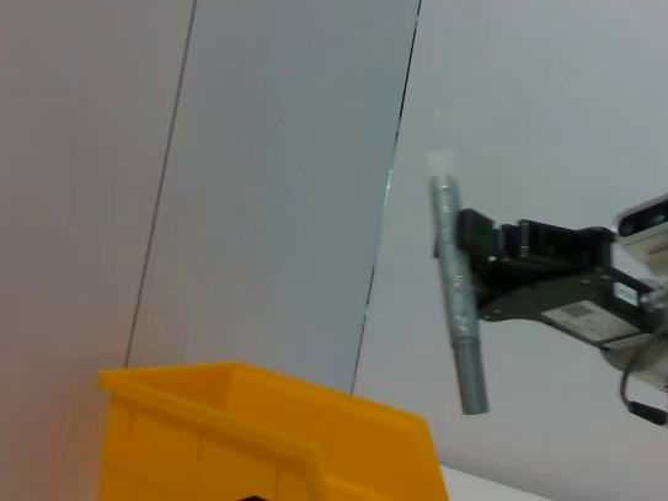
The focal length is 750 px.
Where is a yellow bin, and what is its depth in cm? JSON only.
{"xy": [217, 432], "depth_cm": 46.4}
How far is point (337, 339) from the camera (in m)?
0.90
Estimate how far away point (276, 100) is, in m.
0.72
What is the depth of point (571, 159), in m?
0.89
